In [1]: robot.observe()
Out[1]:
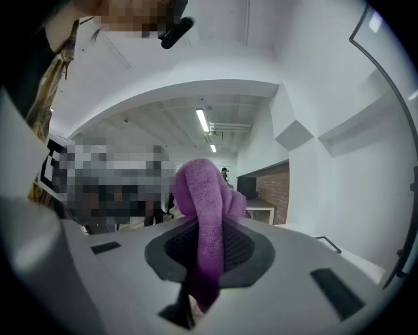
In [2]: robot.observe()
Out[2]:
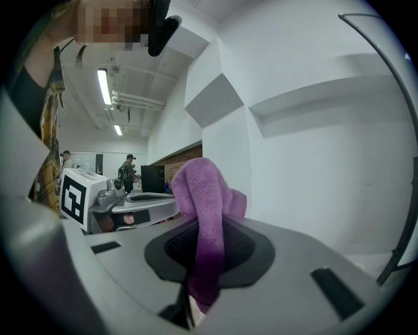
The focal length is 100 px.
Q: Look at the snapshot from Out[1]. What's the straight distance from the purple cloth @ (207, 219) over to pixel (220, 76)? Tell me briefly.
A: Close to 51.4in.
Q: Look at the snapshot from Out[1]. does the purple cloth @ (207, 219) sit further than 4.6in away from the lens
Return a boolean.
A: false
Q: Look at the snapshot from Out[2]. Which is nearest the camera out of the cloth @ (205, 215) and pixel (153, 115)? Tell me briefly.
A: The closer one is the cloth @ (205, 215).
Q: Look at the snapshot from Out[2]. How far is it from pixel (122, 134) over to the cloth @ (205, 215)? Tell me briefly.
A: The distance is about 211.7in.
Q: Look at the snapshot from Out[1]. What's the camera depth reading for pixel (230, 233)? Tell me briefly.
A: That's 3.0in.
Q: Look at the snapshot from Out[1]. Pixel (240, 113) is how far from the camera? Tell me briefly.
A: Estimated at 110.2in.
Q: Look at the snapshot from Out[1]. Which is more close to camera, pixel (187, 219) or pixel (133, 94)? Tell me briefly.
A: Should be pixel (187, 219).
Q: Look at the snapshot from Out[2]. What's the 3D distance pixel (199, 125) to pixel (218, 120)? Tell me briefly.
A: About 7.3in.
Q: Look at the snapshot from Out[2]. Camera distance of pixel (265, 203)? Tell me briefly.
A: I'd estimate 21.9in.
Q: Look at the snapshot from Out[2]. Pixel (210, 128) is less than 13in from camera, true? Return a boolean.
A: false
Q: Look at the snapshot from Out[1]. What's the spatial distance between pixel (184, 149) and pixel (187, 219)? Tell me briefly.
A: That's roughly 197.7in.
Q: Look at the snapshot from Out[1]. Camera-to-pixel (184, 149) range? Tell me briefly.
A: I'd say 191.2in.
